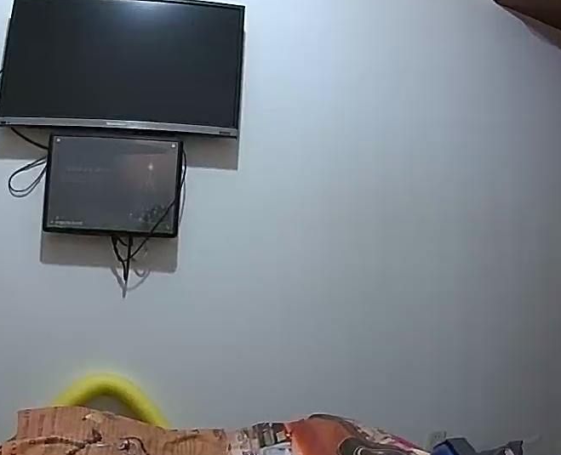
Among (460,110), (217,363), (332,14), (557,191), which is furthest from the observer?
(557,191)

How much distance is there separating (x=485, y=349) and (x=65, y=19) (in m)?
1.899

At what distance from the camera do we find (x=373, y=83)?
5.864ft

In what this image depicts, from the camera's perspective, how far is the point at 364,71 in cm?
178.0

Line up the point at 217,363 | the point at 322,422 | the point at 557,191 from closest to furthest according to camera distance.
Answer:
the point at 322,422
the point at 217,363
the point at 557,191

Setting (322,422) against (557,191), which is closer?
(322,422)

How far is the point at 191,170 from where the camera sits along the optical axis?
160.2 centimetres

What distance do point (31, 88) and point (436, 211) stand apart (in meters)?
1.417

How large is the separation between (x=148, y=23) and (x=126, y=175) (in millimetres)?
492

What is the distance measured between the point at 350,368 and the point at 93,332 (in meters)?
0.869

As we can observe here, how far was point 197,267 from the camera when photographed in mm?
1601

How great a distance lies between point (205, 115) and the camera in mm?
1552

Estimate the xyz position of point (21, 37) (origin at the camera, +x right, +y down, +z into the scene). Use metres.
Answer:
(-0.764, -0.608, 1.391)

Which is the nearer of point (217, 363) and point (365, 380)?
point (217, 363)

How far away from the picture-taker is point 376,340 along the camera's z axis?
69.90 inches

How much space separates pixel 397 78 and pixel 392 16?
25.0cm

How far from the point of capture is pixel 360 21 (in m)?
1.783

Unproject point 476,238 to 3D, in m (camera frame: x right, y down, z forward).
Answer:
(0.748, 0.026, 1.902)

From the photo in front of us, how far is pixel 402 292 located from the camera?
1.804m

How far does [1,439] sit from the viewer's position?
1.401 meters

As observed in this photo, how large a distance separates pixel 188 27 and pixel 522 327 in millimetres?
1686

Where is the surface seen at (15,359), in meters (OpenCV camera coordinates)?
(-0.814, 0.396, 1.430)
